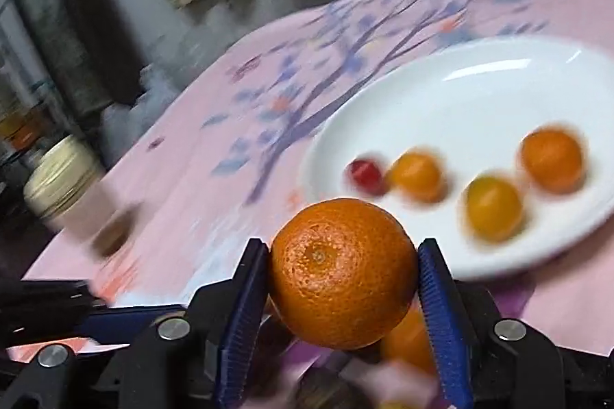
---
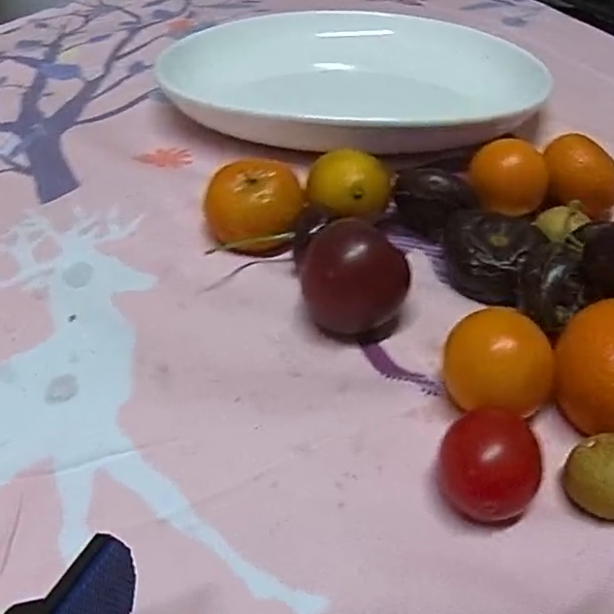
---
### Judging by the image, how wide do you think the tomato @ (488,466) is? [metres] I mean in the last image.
Roughly 0.029 metres.

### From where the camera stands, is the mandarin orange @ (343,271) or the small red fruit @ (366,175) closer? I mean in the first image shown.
The mandarin orange is the nearer one.

